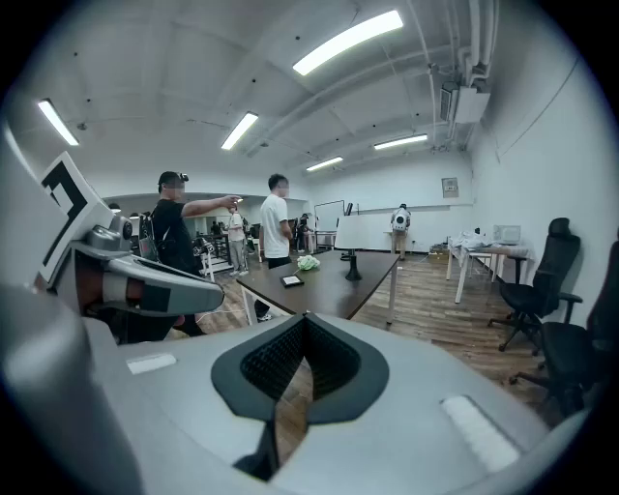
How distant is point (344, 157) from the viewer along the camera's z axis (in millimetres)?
3989

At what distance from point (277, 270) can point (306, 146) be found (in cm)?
388.5

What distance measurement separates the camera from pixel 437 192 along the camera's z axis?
2.886 metres

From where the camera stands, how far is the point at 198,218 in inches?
142.83

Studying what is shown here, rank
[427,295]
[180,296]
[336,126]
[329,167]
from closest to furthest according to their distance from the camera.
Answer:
1. [180,296]
2. [427,295]
3. [336,126]
4. [329,167]

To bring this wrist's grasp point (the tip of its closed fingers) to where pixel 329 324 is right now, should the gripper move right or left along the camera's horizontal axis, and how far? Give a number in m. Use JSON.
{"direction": "right", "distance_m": 0.021}

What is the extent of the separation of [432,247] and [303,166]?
15.305 feet

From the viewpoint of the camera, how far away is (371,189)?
158.15 inches

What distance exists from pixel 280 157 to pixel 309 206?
2093 mm

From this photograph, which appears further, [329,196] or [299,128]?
[329,196]

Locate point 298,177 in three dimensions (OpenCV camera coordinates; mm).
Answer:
(-364, -2438, 5031)

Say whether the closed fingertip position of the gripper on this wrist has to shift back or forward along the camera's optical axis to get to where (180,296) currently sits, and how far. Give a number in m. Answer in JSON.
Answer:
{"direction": "back", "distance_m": 0.022}

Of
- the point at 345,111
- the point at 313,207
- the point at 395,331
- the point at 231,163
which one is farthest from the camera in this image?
the point at 313,207

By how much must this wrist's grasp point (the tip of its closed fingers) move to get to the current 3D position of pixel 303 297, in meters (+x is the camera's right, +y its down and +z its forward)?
(-0.016, 0.183, 0.522)

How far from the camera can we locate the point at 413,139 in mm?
2166

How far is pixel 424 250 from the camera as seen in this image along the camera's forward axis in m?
3.401

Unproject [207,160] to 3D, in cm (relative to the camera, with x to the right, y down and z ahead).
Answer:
(-256.7, -215.0, 297.7)

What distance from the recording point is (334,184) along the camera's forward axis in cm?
478.8

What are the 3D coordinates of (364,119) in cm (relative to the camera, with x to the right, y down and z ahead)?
(119.5, -268.4, 245.3)

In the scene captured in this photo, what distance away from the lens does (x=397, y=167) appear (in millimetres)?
3407

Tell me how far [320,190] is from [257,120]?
3.181 m

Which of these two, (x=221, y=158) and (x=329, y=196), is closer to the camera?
(x=221, y=158)

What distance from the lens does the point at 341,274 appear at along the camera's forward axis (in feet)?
2.900

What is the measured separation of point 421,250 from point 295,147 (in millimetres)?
4502

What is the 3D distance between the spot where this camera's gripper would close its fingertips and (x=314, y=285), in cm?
66.1

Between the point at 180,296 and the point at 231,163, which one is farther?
the point at 231,163

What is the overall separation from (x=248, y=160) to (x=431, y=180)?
505.6cm
